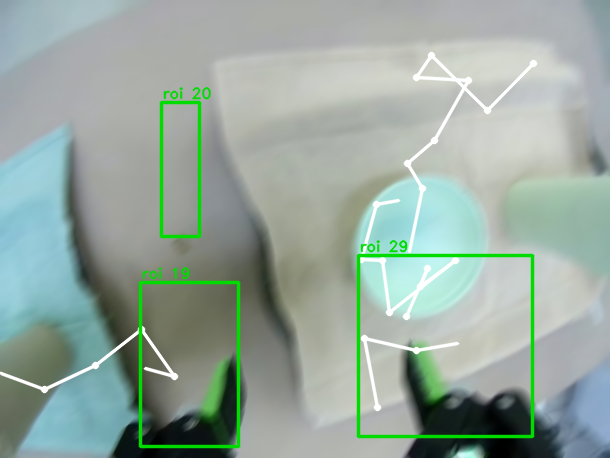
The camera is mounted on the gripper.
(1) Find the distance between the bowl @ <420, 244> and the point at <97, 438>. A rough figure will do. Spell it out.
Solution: Thirty-nine centimetres.
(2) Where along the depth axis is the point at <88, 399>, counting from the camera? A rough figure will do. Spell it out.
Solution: Twenty-seven centimetres.
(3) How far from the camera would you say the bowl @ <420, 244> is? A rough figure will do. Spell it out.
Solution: Thirty centimetres.
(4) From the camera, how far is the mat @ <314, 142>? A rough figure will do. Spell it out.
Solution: Twenty-eight centimetres.
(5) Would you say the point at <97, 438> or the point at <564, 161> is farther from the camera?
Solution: The point at <564, 161>.
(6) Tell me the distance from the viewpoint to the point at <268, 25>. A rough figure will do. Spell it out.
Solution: Twenty-six centimetres.
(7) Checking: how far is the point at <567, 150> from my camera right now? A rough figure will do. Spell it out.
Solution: Thirty-four centimetres.
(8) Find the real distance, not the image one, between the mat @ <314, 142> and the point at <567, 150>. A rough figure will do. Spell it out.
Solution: Thirty-four centimetres.
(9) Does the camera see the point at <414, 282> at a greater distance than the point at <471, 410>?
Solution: Yes.
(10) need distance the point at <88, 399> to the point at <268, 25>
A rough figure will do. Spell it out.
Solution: Thirty-nine centimetres.
